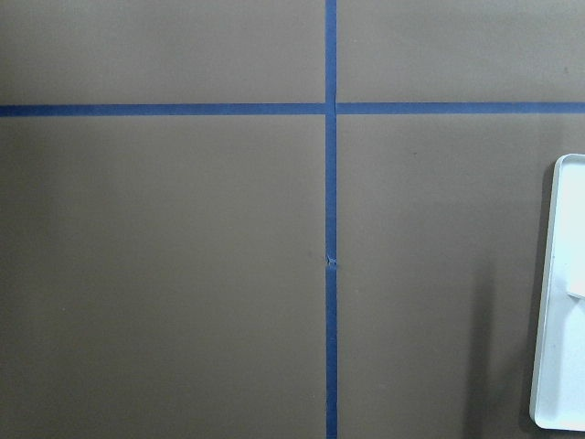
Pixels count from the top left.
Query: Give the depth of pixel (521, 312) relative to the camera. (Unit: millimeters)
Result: 375 mm
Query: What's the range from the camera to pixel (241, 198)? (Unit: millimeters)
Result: 371 mm
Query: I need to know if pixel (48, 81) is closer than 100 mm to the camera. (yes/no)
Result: no
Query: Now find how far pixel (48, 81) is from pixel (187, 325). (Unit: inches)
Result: 10 in
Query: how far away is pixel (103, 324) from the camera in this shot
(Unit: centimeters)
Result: 38 cm
